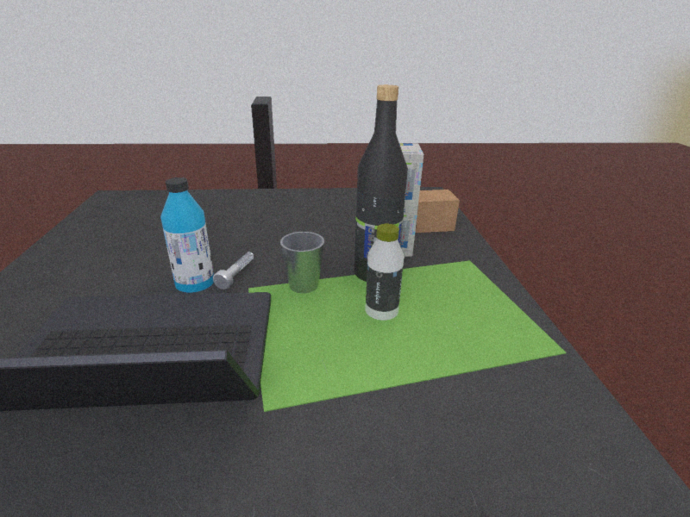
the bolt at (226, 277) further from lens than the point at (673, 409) no
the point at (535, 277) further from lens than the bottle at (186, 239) yes
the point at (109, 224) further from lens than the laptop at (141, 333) yes
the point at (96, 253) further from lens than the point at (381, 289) yes
